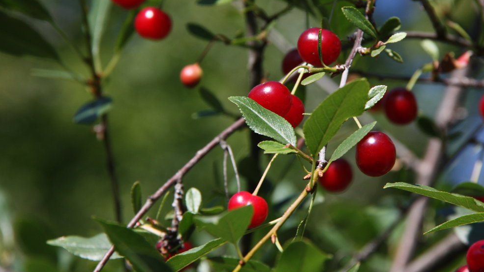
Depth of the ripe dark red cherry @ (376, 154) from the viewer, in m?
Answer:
0.24 m
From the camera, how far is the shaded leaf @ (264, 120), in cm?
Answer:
23 cm
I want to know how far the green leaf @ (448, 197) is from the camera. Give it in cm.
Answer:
23 cm
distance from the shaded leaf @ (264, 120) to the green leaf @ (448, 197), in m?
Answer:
0.06 m
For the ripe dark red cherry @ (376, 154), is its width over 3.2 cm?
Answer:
no
